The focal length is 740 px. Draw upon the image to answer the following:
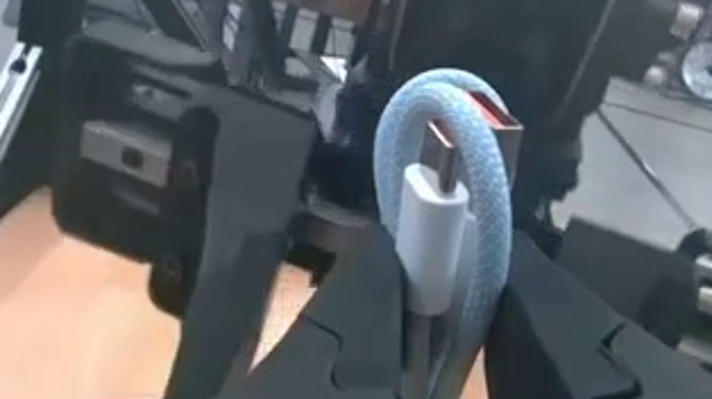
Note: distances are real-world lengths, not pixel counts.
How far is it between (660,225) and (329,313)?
3305 mm

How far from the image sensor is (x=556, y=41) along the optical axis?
6.57 inches

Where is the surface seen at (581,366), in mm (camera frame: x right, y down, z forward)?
(21, 15, 68)

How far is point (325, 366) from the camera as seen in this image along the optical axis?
0.07 meters

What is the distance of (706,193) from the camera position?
11.593 feet

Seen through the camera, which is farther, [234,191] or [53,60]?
[53,60]

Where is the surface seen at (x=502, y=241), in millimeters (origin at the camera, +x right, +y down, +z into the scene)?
(18, 5, 89)

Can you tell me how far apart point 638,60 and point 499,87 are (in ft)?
0.11

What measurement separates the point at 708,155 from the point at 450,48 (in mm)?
4464

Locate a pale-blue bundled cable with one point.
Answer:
(447, 207)

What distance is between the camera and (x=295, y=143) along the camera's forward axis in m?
0.16

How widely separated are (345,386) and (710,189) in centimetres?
397.9

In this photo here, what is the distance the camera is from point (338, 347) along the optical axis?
0.07 metres

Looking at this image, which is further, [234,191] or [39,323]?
[39,323]

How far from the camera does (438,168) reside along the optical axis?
3.72 inches

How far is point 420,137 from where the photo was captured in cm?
9.6

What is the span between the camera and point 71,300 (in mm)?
472

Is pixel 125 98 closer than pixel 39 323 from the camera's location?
Yes
